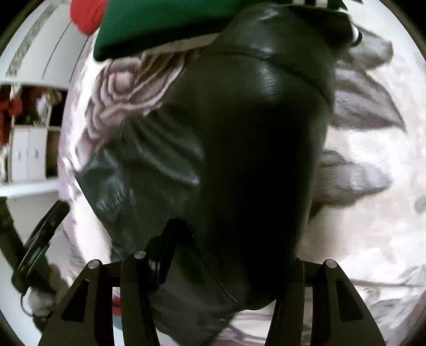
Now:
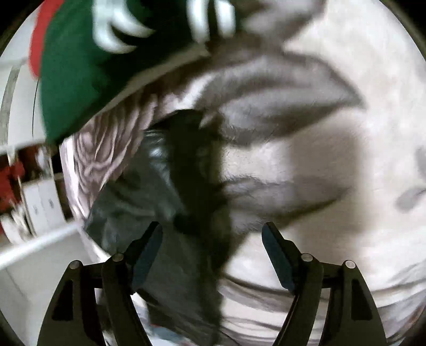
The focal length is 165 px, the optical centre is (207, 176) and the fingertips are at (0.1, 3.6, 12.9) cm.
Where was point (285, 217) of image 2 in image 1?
[353, 194]
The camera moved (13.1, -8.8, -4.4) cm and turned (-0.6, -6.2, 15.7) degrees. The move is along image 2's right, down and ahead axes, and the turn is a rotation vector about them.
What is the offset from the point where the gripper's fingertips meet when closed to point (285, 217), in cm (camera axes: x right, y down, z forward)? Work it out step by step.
Same point in image 1: (353, 194)
Lens distortion: too large to triangulate
Depth ≈ 18.7 cm
Right of the camera ≈ 9.7 cm
Down from the camera ≈ 5.2 cm
From the fingertips = (right, down, depth) − fingertips = (9.7, 5.2, 18.7) − (0.1, 3.6, 12.9) = (9.6, 1.6, 5.8) cm
Between the fingers? no
